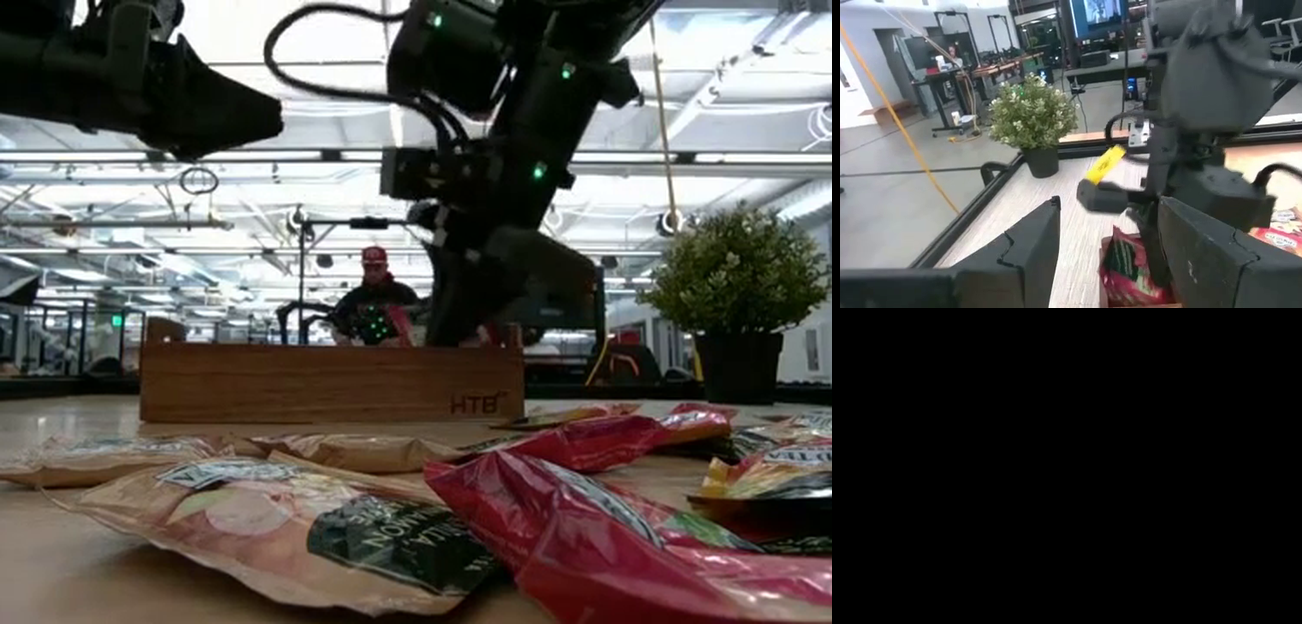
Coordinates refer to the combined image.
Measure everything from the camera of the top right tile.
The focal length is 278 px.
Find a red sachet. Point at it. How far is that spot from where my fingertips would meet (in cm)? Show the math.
Where the fingertips would meet: pixel (1106, 205), depth ≈ 11.0 cm
Red sachet: pixel (1126, 260), depth ≈ 26.7 cm
Ahead = object depth - fingertip depth = 26.7 - 11.0 = 15.7 cm
Right of the fingertips ≈ 3.4 cm
Down from the fingertips ≈ 8.1 cm
Straight-line distance = √(ahead² + right² + down²) = √(15.7² + 3.4² + 8.1²) = 18.0 cm
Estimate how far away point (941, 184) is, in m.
2.84
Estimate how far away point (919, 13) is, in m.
4.41
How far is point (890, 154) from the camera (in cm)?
410.1
